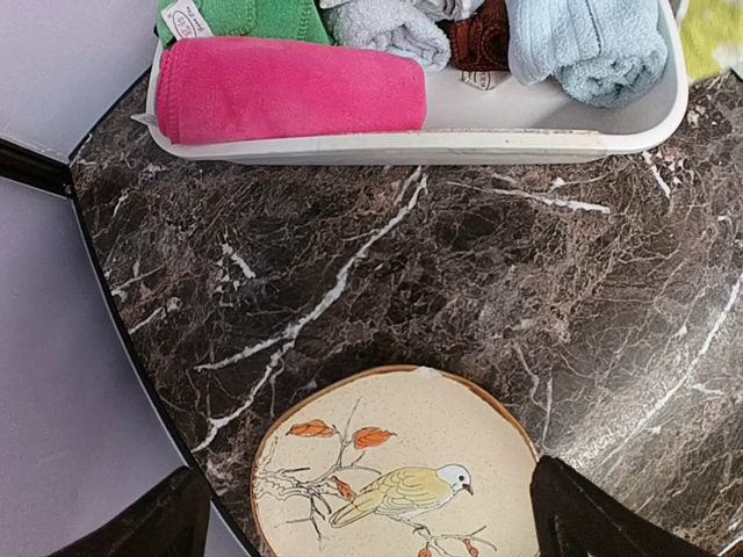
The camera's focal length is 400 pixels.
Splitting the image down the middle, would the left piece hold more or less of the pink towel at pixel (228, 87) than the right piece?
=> more
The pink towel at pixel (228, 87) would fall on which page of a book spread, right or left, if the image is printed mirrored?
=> right
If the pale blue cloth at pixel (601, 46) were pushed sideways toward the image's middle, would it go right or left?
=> left
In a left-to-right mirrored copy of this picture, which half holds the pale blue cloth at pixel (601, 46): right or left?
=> left
